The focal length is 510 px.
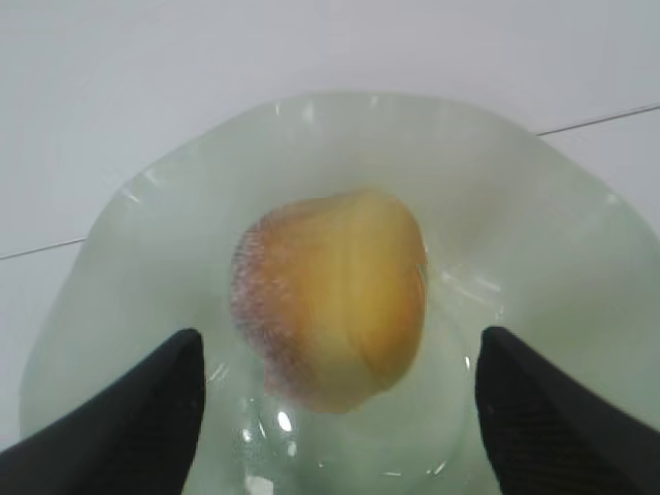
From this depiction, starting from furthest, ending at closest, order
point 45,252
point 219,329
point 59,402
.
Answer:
1. point 45,252
2. point 219,329
3. point 59,402

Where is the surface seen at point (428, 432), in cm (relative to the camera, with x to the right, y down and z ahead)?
(3.8, 7.8, 19.9)

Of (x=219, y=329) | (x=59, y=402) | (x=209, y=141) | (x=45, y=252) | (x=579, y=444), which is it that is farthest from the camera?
(x=45, y=252)

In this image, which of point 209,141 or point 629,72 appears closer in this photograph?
point 209,141

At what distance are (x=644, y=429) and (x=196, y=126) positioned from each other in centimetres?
23.7

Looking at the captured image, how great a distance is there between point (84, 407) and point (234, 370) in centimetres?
13.0

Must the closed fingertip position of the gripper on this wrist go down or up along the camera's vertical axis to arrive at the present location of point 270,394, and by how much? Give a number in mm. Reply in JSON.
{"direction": "down", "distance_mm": 35}

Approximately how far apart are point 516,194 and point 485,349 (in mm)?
100

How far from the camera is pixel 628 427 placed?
0.254ft

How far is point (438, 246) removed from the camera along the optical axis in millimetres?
221

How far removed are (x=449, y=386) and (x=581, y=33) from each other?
20.5 cm

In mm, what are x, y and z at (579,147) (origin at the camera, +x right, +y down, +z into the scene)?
(121, -41, 250)

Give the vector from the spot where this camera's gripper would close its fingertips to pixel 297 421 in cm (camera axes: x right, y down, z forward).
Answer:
(-1.6, 4.4, 8.3)

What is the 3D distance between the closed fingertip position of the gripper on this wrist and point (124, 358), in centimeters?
9.9

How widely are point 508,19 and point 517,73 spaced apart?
3.8 centimetres

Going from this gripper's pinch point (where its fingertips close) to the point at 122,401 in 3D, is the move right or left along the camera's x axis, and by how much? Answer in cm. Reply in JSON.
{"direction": "left", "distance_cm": 3.7}

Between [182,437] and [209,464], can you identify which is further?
[209,464]

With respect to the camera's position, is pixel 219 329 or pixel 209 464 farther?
pixel 219 329

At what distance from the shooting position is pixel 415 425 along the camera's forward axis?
0.200 meters

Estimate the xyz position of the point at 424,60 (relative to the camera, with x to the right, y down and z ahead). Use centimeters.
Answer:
(5.1, -9.3, 27.6)

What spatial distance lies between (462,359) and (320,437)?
6.5cm

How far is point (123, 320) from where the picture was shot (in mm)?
184

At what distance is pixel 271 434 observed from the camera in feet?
0.666

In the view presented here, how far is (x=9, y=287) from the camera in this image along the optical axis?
23.5cm

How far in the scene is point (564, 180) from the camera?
0.187 m

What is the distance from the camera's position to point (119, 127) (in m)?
0.267

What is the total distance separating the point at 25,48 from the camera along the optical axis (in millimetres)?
292
